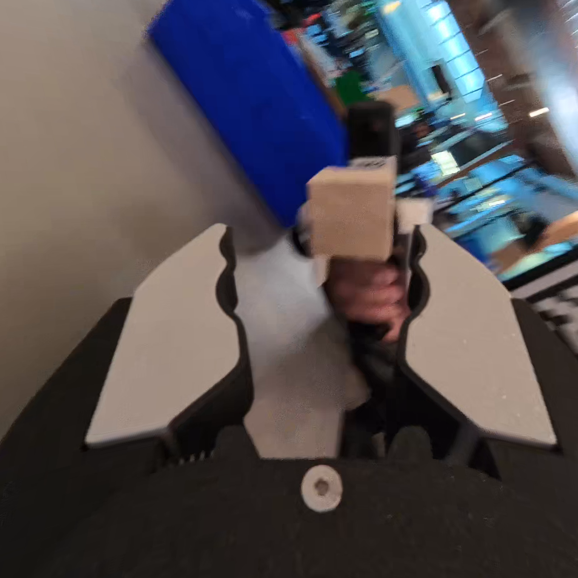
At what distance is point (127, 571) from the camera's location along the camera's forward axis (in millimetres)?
49

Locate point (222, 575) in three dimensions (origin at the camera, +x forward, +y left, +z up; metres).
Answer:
(0.047, 0.007, -0.034)

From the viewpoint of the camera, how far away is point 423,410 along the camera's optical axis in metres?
0.07

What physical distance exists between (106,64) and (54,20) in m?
0.04

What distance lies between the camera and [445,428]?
0.216 ft

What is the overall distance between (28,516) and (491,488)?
0.07 meters

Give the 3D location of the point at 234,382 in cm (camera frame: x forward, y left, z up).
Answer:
(7.4, 1.0, -1.8)

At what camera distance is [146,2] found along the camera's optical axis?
40.0 centimetres

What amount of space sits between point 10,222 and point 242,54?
27.6cm

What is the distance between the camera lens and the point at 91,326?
195 mm

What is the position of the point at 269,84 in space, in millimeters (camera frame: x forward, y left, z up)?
(345, 19, 219)

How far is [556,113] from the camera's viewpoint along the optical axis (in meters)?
3.26

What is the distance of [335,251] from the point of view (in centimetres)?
17.0

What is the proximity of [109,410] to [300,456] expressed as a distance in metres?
0.24

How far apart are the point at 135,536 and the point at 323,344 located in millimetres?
337

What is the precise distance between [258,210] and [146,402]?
13.65 inches

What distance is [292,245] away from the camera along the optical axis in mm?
398

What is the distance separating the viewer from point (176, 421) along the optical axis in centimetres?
6.7
